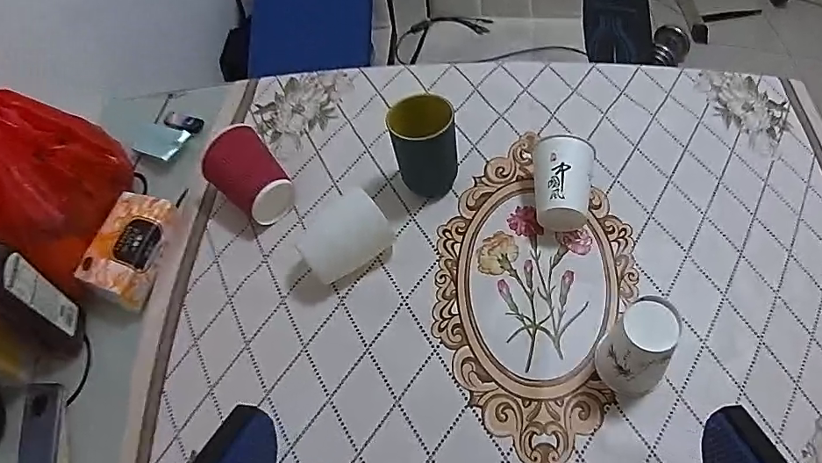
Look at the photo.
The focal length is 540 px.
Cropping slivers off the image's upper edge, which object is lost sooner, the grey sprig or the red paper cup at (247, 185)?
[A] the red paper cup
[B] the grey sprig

[A]

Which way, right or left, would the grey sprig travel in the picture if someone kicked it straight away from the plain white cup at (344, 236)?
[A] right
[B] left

[A]

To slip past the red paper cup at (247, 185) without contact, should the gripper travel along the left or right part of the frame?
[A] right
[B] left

[A]

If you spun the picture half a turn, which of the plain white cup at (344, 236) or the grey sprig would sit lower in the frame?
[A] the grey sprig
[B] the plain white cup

[B]

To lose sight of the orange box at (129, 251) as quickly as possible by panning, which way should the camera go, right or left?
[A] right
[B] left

[A]

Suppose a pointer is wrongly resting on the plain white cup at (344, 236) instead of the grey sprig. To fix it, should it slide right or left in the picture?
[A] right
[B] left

[A]

